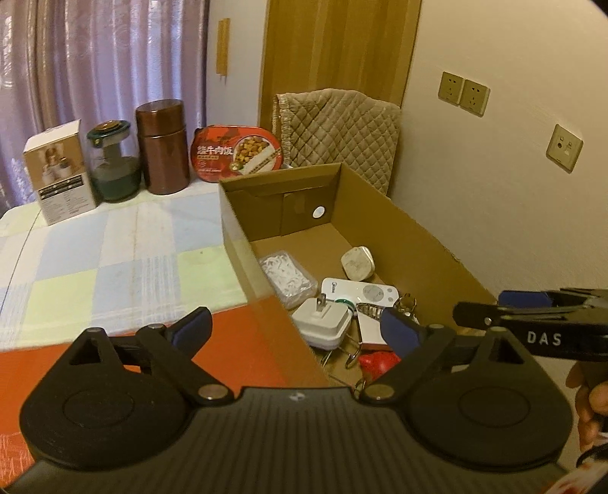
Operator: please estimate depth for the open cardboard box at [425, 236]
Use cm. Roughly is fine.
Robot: The photo places the open cardboard box at [425, 236] at a depth of 34 centimeters.
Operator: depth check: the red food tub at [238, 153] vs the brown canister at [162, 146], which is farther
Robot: Of the pair the red food tub at [238, 153] and the brown canister at [162, 146], the one farther out is the red food tub.
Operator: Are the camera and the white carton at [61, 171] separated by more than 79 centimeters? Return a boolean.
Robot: false
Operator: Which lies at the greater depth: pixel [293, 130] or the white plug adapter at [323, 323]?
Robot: Given pixel [293, 130] and the white plug adapter at [323, 323], the farther one from the lens is pixel [293, 130].
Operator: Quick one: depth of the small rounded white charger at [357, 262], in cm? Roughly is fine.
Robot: From the lens, the small rounded white charger at [357, 262] is about 42 centimeters away.
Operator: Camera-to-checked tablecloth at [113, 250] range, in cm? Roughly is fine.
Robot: The checked tablecloth at [113, 250] lies at roughly 43 centimeters from the camera.
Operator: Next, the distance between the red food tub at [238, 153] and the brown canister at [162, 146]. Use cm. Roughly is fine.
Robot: The Euclidean distance from the red food tub at [238, 153] to the brown canister at [162, 146] measures 17 centimeters.
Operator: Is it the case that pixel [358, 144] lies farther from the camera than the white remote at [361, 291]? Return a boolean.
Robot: true
